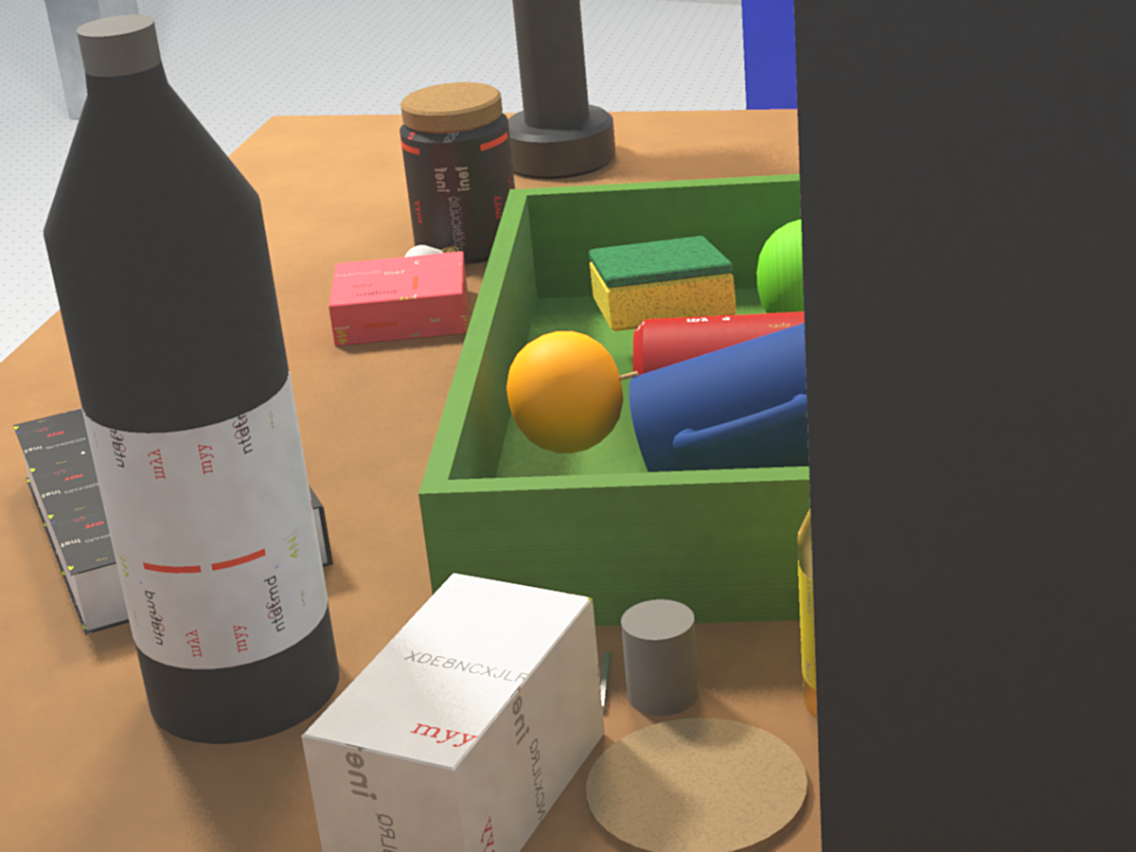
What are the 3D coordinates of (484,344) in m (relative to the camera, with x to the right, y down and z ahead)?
(-0.045, -0.044, 1.022)

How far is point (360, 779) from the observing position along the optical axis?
72.5 cm

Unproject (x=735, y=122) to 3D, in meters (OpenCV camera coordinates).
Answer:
(0.135, -0.245, 1.550)

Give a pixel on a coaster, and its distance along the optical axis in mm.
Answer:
(697, 788), 784 mm

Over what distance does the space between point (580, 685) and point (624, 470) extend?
9.93 inches

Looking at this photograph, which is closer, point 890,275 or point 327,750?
point 890,275

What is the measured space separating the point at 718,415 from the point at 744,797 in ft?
0.744

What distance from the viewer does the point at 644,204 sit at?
121.9cm

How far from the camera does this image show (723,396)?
94.2cm

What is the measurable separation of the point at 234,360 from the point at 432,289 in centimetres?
44.9

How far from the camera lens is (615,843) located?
2.504 ft

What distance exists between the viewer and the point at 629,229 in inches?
48.33

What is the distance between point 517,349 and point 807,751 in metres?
0.408

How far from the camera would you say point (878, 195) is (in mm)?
511

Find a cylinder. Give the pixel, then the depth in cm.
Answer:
[660, 657], 82.3 cm

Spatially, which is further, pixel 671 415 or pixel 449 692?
pixel 671 415

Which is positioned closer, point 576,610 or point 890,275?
point 890,275

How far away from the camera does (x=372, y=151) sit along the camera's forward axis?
1.563 m

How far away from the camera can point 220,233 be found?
75.3 cm
